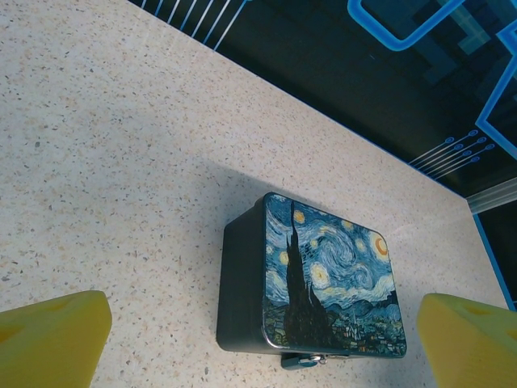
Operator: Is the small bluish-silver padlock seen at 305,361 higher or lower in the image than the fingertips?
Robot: lower
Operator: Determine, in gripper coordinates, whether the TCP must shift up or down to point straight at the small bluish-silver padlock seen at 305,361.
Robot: down
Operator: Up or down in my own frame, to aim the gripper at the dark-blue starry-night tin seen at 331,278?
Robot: down
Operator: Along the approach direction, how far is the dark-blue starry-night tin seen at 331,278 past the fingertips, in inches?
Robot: 5.9
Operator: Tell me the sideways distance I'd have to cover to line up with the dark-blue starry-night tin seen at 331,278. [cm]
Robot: right: 6.2
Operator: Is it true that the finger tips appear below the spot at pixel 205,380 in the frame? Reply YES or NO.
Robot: NO
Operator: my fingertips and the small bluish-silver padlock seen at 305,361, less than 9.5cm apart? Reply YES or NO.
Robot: NO
